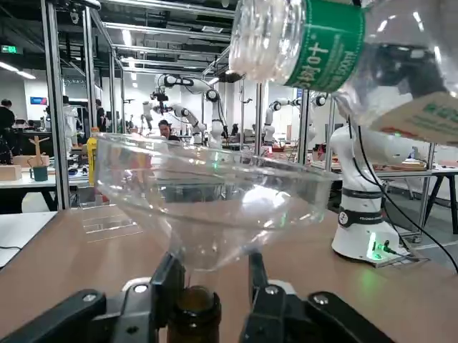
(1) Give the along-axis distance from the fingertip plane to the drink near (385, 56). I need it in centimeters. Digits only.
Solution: 5.4
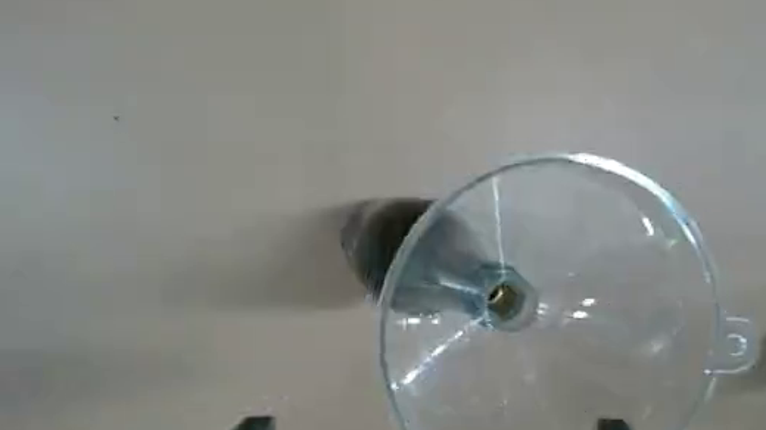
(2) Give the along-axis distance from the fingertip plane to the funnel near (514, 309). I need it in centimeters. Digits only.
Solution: 11.2
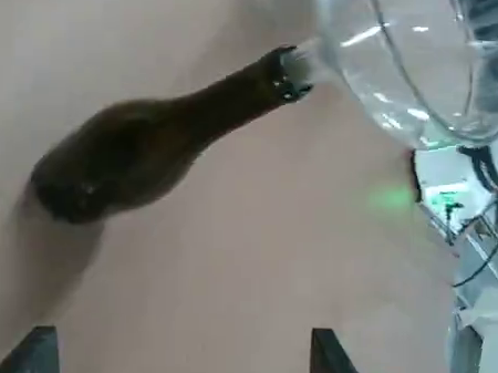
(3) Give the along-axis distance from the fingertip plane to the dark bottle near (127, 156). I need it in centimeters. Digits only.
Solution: 16.4
